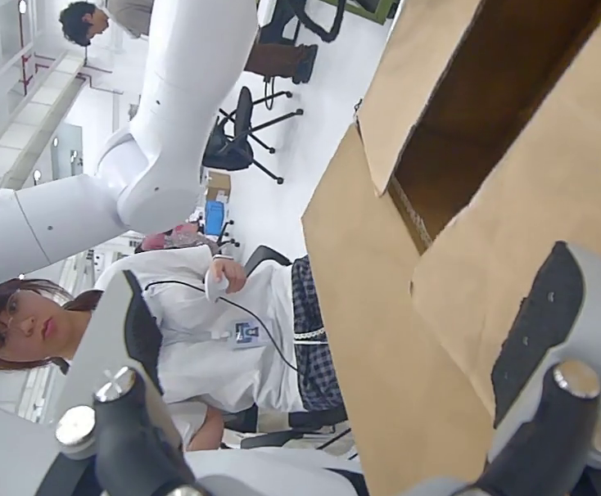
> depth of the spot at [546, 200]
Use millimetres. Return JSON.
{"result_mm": 143}
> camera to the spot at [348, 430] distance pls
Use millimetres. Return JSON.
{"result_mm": 1041}
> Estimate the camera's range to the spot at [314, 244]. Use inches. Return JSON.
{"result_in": 14.6}
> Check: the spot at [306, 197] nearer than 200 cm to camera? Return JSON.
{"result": false}
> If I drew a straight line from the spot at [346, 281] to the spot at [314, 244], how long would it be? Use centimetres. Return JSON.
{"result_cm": 7.6}
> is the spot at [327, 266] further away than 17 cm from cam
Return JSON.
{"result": true}
